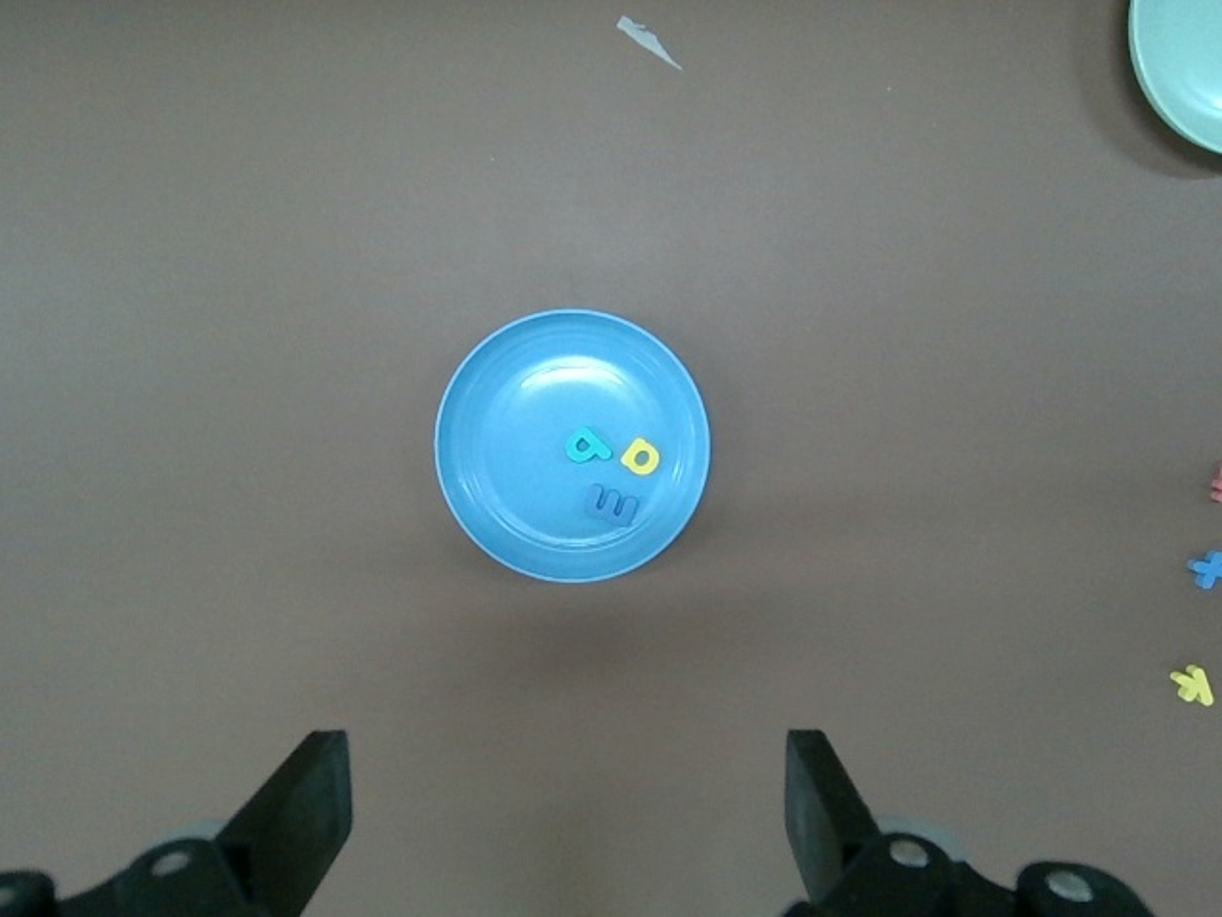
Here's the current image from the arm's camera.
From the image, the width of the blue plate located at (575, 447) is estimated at 19.7 centimeters.
